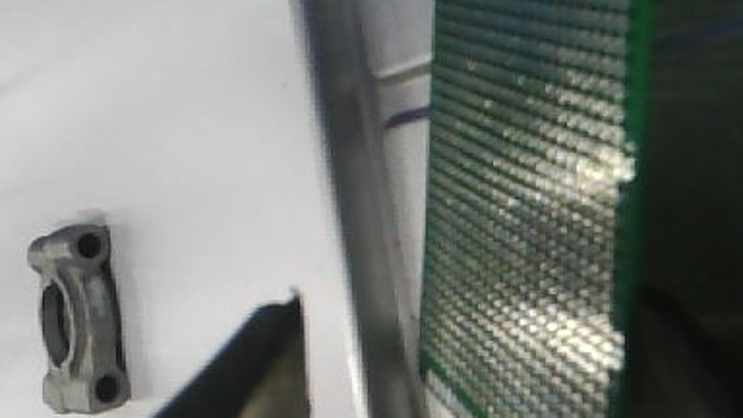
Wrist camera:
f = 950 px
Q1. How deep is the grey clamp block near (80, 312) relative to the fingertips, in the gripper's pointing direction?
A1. 5.3 inches

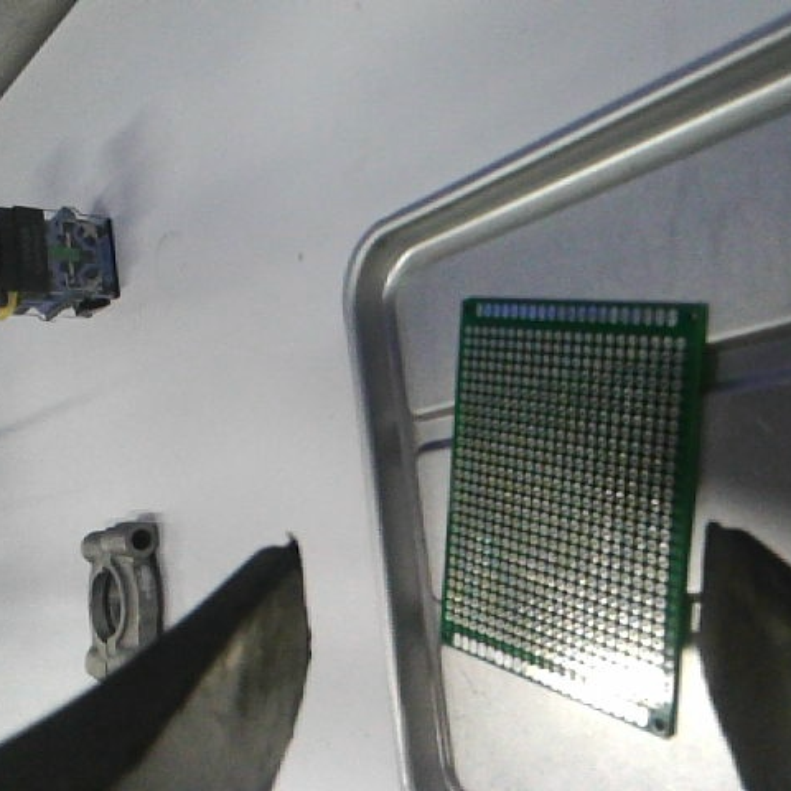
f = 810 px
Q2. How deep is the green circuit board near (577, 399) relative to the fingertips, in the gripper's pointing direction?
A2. 2.1 inches

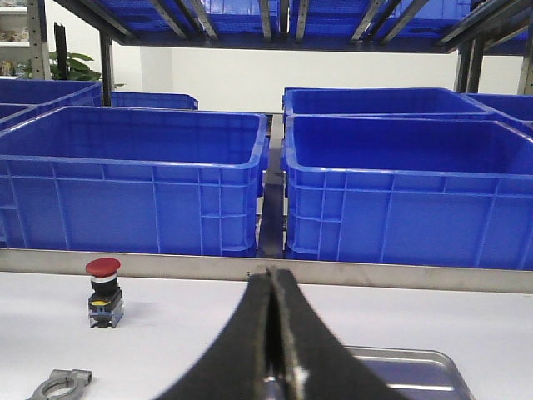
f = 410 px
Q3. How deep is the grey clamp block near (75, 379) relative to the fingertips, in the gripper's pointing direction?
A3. 7.9 inches

